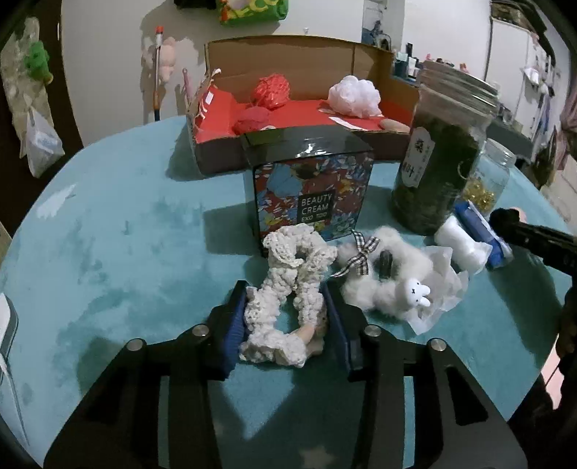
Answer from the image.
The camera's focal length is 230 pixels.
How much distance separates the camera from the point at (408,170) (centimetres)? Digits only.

14.1

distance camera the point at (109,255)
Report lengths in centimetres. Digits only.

13.3

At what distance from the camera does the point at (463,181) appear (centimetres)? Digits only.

11.9

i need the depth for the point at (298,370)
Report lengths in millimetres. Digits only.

94

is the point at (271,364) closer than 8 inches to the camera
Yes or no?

Yes

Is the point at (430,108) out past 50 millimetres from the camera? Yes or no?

Yes

